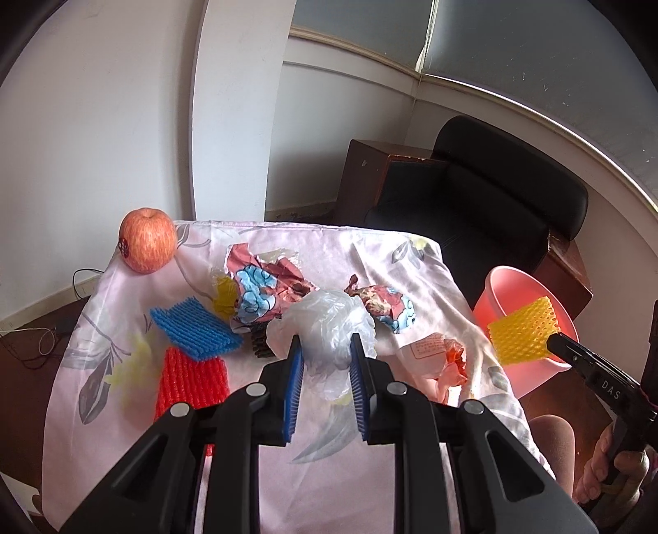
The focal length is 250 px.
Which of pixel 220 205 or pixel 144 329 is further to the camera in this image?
pixel 220 205

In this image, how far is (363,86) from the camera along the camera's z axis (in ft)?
3.286

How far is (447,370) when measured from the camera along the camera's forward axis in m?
0.198

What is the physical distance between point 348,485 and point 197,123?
2.766 feet

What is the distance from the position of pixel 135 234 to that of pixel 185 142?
0.650 meters

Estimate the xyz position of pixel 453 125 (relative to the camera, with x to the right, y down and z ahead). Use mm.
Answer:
(611, -741, 946)

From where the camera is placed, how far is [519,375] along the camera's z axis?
0.262m

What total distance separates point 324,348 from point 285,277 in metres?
0.111

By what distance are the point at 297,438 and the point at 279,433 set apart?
0.450ft

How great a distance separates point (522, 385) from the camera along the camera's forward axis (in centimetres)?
26.9

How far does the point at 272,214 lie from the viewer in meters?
1.236

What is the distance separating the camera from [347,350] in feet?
0.382

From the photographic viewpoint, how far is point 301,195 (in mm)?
1289

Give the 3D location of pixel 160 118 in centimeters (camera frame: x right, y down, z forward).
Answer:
(-52.8, -50.9, 55.2)

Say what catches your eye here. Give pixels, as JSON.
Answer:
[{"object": "clear plastic bag", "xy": [329, 324]}]

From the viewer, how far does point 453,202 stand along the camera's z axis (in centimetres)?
98.5

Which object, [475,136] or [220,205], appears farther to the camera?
[475,136]

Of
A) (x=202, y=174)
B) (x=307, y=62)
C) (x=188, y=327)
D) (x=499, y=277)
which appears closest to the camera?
(x=188, y=327)
